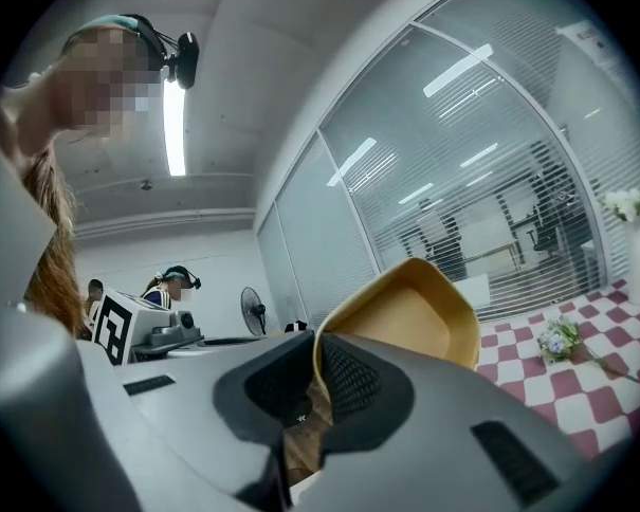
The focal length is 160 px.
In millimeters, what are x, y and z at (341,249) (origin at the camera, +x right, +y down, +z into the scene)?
(155, -51, 1162)

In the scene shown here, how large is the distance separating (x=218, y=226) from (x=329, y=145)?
8.512ft

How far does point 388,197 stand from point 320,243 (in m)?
0.70

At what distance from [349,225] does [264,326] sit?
2.19m

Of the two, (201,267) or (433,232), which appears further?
(201,267)

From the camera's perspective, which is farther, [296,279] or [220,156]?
[220,156]

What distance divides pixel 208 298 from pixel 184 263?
0.74m

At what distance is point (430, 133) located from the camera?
1.787 ft

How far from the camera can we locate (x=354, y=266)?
107.6cm

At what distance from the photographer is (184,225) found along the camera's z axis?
237.6 cm

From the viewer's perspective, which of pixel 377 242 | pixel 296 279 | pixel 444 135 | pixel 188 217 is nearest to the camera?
pixel 444 135

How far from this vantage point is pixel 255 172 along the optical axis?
8.110ft

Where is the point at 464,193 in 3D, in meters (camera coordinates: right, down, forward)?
(0.609, -0.262, 0.503)

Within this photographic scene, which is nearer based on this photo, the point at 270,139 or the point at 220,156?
the point at 270,139

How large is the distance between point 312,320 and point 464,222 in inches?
61.87

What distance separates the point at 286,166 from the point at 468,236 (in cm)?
177.5

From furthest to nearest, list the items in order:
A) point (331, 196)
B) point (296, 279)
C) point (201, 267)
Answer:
point (201, 267), point (296, 279), point (331, 196)

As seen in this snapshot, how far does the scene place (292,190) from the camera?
161.7 cm

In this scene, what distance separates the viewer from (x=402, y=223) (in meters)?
0.77

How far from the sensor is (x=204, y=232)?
2.55 metres

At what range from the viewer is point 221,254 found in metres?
2.58

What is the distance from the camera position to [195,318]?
6.777 feet

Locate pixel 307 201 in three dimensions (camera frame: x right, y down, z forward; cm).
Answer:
(-11.7, -50.2, 141.7)
